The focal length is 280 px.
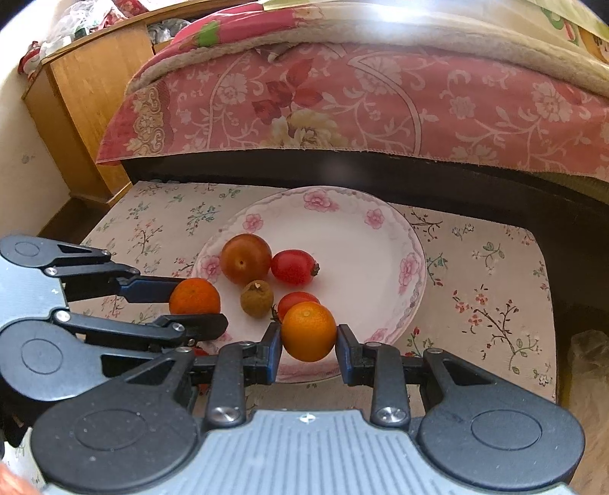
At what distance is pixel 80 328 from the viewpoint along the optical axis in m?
0.091

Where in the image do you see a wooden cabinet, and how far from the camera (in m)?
[91, 99], 0.515 m

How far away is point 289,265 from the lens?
8.33 inches

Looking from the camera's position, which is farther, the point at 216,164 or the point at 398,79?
the point at 216,164

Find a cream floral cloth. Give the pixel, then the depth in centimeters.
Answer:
(487, 289), 19.4 centimeters

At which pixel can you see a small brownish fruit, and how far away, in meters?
[257, 298], 0.200 meters

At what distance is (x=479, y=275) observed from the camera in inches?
8.05

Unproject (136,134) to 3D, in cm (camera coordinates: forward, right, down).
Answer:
(35.0, -26.6, -20.2)

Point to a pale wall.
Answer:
(23, 160)

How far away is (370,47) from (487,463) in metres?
0.283

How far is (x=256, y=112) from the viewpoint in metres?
0.274

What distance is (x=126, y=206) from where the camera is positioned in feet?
1.230

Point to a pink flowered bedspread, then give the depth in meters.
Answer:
(343, 99), 0.233 meters

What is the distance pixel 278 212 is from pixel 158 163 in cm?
25.3

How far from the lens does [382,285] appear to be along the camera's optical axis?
209mm

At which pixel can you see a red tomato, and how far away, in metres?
(293, 267), 0.211 metres

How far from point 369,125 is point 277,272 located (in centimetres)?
15.9

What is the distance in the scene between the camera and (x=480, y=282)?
0.657ft

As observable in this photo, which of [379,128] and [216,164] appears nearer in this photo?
[379,128]

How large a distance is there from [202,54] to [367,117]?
0.209m

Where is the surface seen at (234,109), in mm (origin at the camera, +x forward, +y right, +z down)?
(282, -83, -176)

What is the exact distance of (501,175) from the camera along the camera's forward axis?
0.208 metres

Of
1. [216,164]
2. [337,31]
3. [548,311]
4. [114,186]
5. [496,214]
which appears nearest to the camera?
[548,311]
